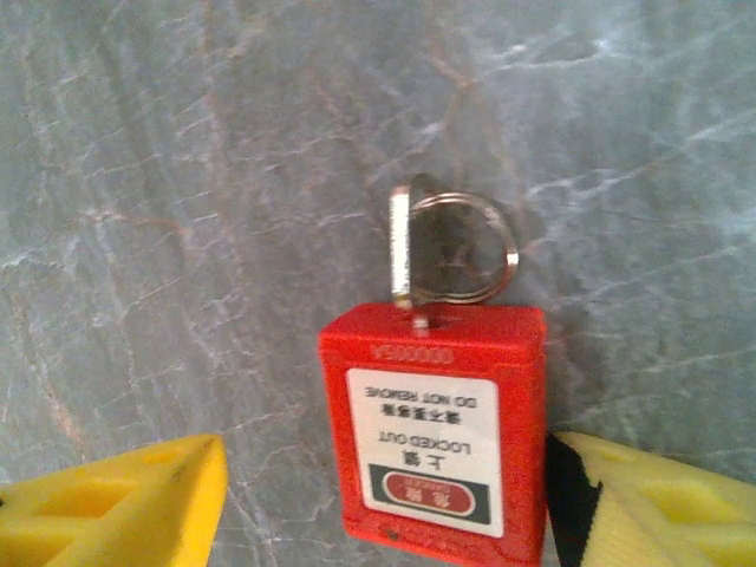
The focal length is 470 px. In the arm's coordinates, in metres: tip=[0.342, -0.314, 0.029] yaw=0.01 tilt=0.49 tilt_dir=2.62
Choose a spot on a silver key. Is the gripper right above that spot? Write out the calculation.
Silver key: at (402, 249)
Going straight down, the gripper lands at: (378, 456)
Gap right in the picture: about 0.007 m
Gap up in the picture: about 0.043 m
Picture right, in the arm's axes = (cos(yaw), sin(yaw)) = (cos(0.01), sin(0.01)) = (1.000, 0.010)
Picture up, in the arm's axes = (-sin(yaw), cos(yaw)) = (-0.010, 1.000)
Move = gap right * picture right + gap up * picture up = 0.007 * (1.000, 0.010) + 0.043 * (-0.010, 1.000) = (0.007, 0.043) m
New position = tip + move = (0.342, -0.314) + (0.007, 0.043) = (0.349, -0.271) m
Distance to move = sqrt(0.007^2 + 0.043^2) = 0.044 m
Lined up (within 0.02 m)? 0.044 >= 0.02, so no
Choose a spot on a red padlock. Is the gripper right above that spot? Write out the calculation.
Red padlock: at (441, 431)
Going straight down, the gripper lands at: (378, 456)
Gap right in the picture: about 0.015 m
Gap up in the picture: about 0.012 m
Picture right, in the arm's axes = (cos(yaw), sin(yaw)) = (cos(0.01), sin(0.01)) = (1.000, 0.010)
Picture up, in the arm's axes = (-sin(yaw), cos(yaw)) = (-0.010, 1.000)
Move = gap right * picture right + gap up * picture up = 0.015 * (1.000, 0.010) + 0.012 * (-0.010, 1.000) = (0.015, 0.012) m
New position = tip + move = (0.342, -0.314) + (0.015, 0.012) = (0.357, -0.302) m
Distance to move = sqrt(0.015^2 + 0.012^2) = 0.019 m
Lined up (within 0.02 m)? 0.019 < 0.02, so yes
